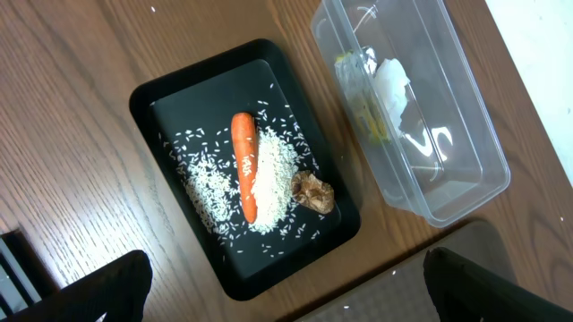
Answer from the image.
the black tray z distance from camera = 36.4 centimeters
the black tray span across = 19.7 centimeters
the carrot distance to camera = 35.3 centimeters
